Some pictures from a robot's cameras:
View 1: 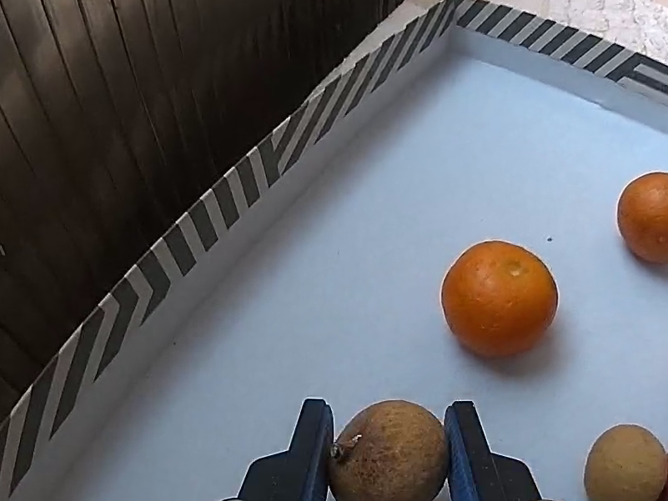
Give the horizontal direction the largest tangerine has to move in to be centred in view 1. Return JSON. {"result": "left"}
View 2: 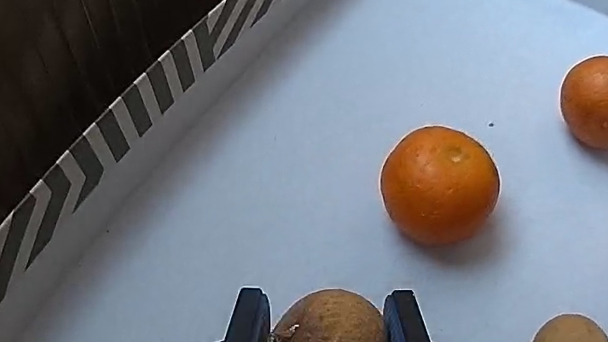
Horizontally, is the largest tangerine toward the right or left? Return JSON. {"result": "right"}
